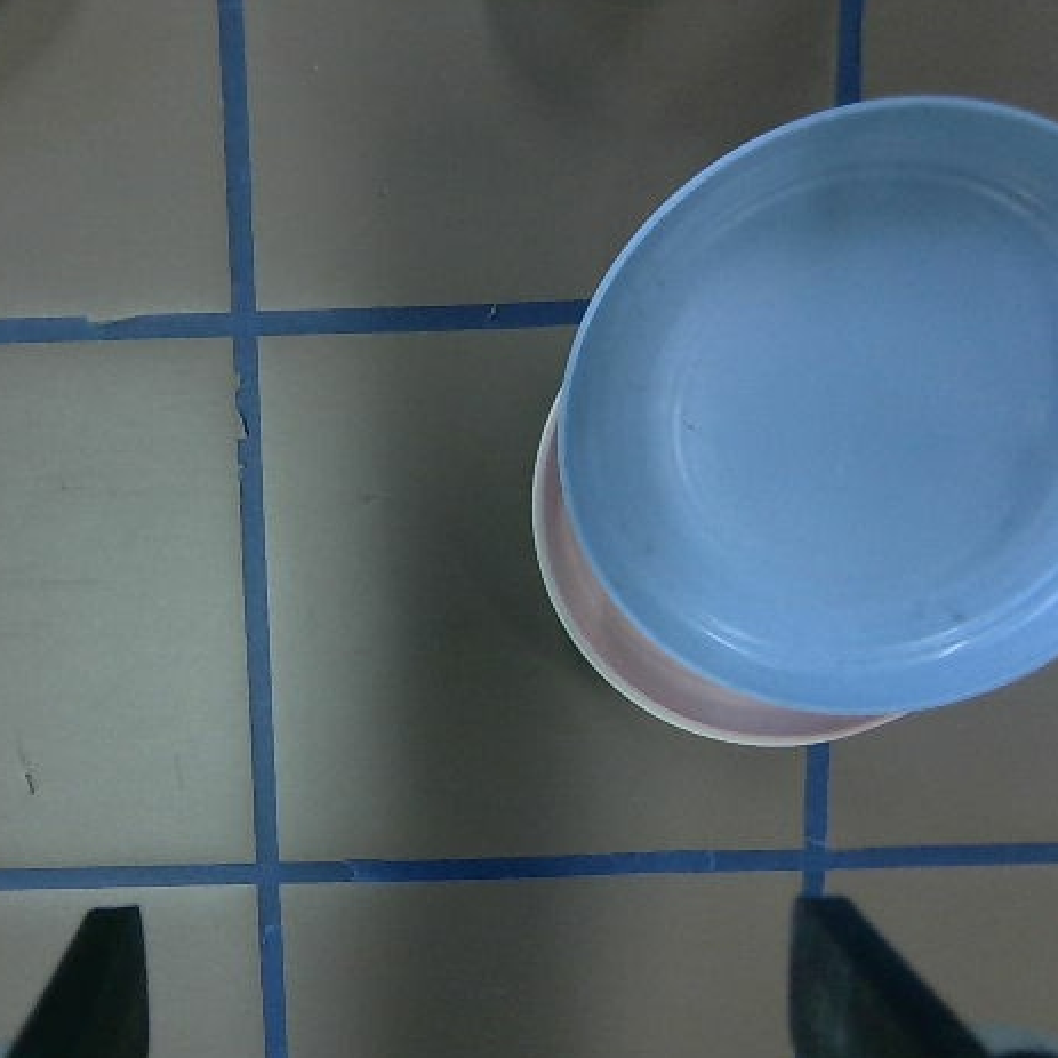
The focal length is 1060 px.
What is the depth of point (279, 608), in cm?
45.7
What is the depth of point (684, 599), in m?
0.391
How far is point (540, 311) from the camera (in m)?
0.436
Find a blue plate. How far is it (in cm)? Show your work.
Pixel: (832, 398)
Opposite edges: (831, 110), (831, 711)
Span in pixels = 711 - 110 = 601 px
True span: about 20.5 cm
Depth = focal length * true span / span in pixels = 1060 * 20.5 / 601 = 36.2 cm
